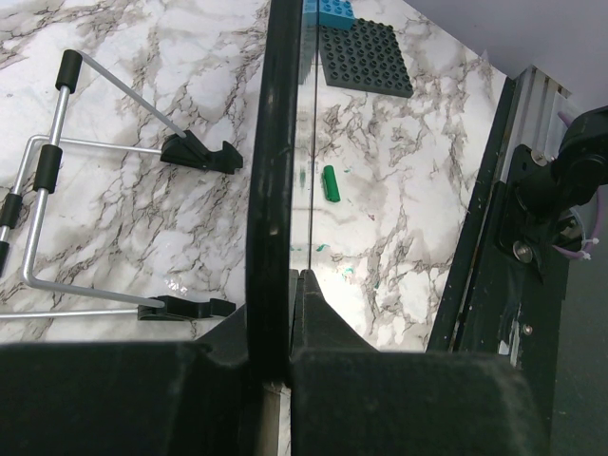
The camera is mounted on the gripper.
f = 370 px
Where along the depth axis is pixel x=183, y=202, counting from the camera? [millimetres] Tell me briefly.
Somewhere near 343 millimetres.
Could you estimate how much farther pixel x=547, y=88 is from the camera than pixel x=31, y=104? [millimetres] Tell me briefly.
About 312 millimetres.
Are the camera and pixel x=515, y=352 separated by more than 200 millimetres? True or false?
true
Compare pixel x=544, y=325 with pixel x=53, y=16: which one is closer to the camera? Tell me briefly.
Pixel x=53, y=16 is closer to the camera.
